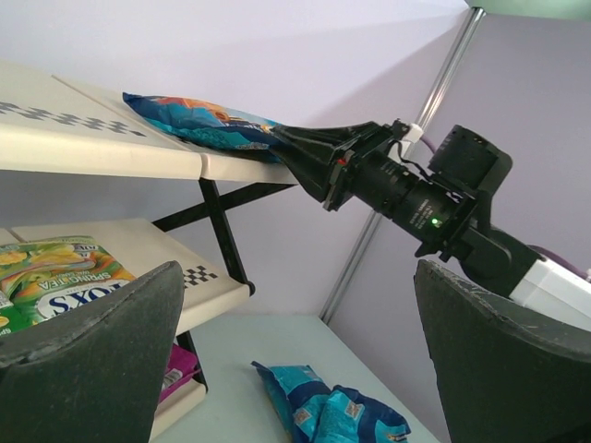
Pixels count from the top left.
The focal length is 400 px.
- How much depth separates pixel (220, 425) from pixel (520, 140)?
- Roughly 22.0 centimeters farther from the camera.
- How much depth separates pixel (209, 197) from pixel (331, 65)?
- Roughly 18.3 centimeters farther from the camera.
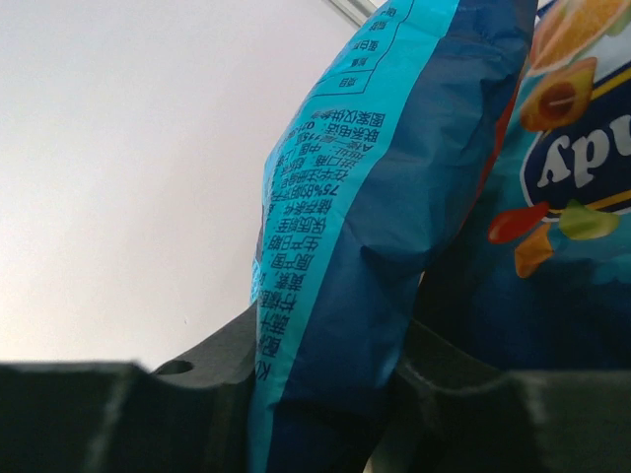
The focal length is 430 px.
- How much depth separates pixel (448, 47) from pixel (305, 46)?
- Roughly 49.9 centimeters farther from the camera.
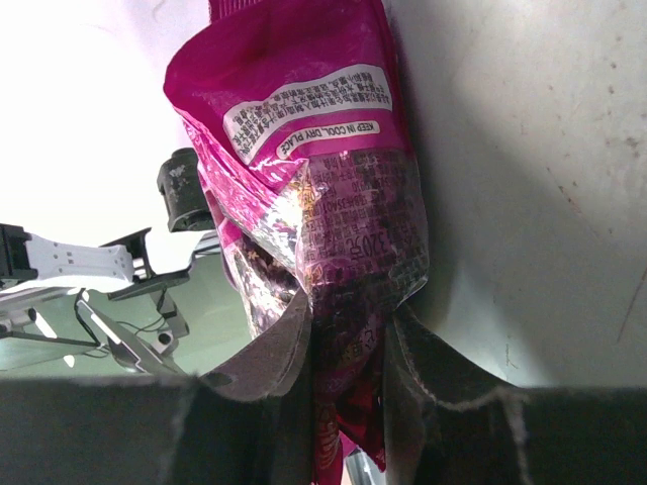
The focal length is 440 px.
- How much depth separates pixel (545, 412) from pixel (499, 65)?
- Roughly 5.4 centimeters farther from the camera.
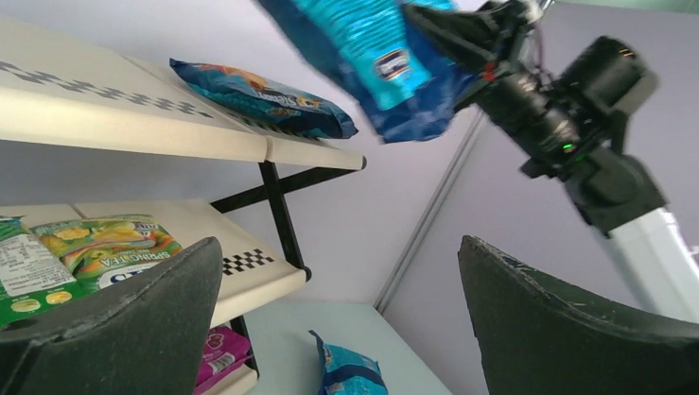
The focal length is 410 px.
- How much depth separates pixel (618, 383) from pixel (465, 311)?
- Roughly 95.1 centimeters farther from the camera.
